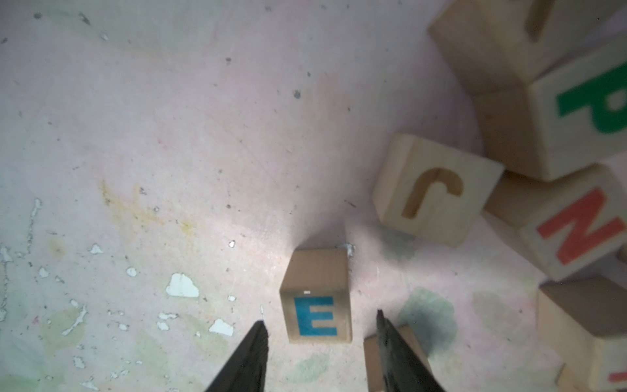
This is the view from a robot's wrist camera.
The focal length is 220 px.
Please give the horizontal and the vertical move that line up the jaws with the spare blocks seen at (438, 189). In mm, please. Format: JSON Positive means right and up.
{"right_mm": 39, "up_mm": 59}
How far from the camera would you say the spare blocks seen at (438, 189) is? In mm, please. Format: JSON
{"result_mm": 72}
